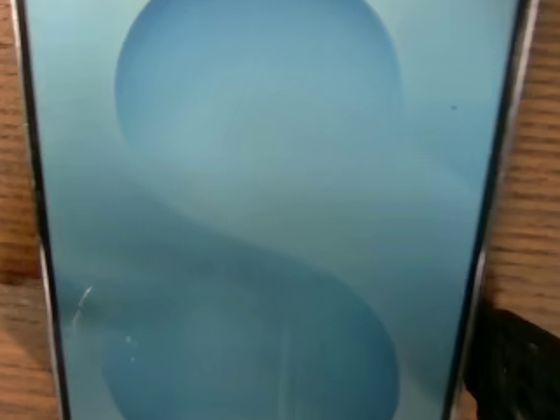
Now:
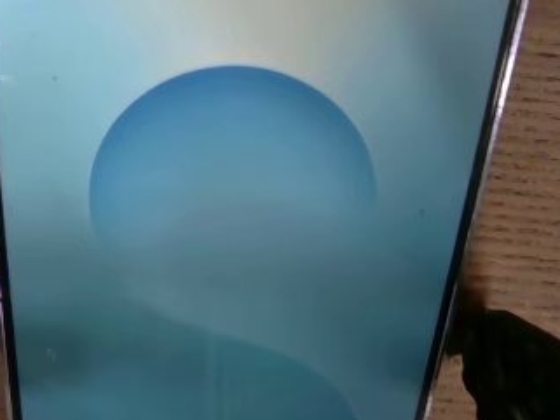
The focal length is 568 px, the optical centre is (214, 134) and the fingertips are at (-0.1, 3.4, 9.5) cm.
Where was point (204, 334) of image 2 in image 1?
[229, 244]
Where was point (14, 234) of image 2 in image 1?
[50, 141]
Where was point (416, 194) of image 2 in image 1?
[445, 89]
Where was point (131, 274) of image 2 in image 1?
[159, 177]
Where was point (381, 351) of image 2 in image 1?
[413, 266]
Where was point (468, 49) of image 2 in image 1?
out of view
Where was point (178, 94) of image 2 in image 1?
out of view
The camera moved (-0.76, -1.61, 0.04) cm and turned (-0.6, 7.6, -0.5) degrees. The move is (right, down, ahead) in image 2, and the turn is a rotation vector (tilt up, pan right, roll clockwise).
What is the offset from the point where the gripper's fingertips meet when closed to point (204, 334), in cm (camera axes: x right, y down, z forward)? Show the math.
Same point in image 1: (229, 244)
Lens distortion: small
Corrected for the turn = (229, 244) rotated by (0.6, -7.6, 0.5) degrees = (153, 238)
Disparity in y = 238 - 334 = -96 px
Pixels from centre = 238 - 134 = 104 px
Depth = (focal length · move down - pixels from centre · move ahead) / disparity = (568 · (-1.61) - 104 · 0.04) / (-96) = (-914.48 - 4.16) / (-96) = -918.64 / (-96) = 9.6 cm
Right of the camera = (x - centre x) · depth / focal length = (204 - 214) · 9.6 / 568 = -0.2 cm
Down from the camera = (y - centre y) · depth / focal length = (334 - 134) · 9.6 / 568 = 3.4 cm
From the fingertips = (right, down, depth) - fingertips = (-0.2, 3.4, 9.6) - (-0.1, 3.4, 9.5) = (-0.1, 0.0, 0.1) cm
Between the fingers? yes
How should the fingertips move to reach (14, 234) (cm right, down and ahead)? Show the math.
Same point in image 1: (50, 141)
Lens distortion: small
Corrected for the turn = (50, 141) rotated by (0.6, -7.6, 0.5) degrees = (-35, 133)
Disparity in y = 133 - 234 = -101 px
Pixels from centre = 133 - 134 = -1 px
Depth = (focal length · move down - pixels from centre · move ahead) / disparity = (568 · (-1.61) - (-1) · 0.04) / (-101) = (-914.48 - (-0.04)) / (-101) = -914.44 / (-101) = 9.1 cm
Right of the camera = (x - centre x) · depth / focal length = (14 - 214) · 9.1 / 568 = -3.2 cm
Down from the camera = (y - centre y) · depth / focal length = (234 - 134) · 9.1 / 568 = 1.6 cm
From the fingertips = (right, down, depth) - fingertips = (-3.2, 1.6, 9.1) - (-0.1, 3.4, 9.5) = (-3.1, -1.8, -0.4) cm
Between the fingers? maybe
